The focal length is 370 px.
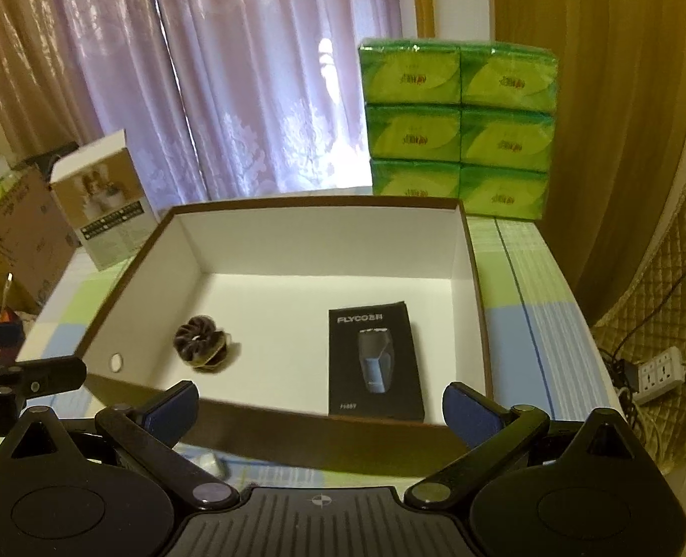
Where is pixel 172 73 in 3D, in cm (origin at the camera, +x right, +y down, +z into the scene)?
(-62.0, -77.9, 114.0)

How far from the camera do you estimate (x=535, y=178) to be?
467mm

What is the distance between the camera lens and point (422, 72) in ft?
1.387

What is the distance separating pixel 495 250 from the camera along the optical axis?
0.482 meters

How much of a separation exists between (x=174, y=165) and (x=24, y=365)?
1.489 m

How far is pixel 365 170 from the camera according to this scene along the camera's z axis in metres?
1.471

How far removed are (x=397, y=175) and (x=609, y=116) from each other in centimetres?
43.5

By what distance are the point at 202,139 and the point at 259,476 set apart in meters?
1.362

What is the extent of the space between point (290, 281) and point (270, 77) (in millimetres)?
1091

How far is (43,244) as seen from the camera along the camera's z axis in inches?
39.63

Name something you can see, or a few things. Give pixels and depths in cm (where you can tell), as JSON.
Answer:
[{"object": "large open box", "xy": [316, 245], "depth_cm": 44.1}, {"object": "dark purple scrunchie", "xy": [200, 343], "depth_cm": 37.0}, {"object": "power strip", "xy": [661, 372]}, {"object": "black FLYCO shaver box", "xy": [374, 358], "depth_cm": 32.8}]

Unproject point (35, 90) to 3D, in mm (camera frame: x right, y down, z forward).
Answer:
(-1369, -887, 1095)

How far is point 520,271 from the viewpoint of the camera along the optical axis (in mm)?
450

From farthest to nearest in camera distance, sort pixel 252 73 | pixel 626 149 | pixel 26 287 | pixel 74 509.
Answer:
pixel 252 73
pixel 26 287
pixel 626 149
pixel 74 509

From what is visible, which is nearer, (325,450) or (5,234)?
(325,450)

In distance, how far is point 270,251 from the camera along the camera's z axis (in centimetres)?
45.6

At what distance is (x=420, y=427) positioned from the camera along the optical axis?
0.209 meters

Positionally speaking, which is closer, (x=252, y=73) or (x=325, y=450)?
(x=325, y=450)
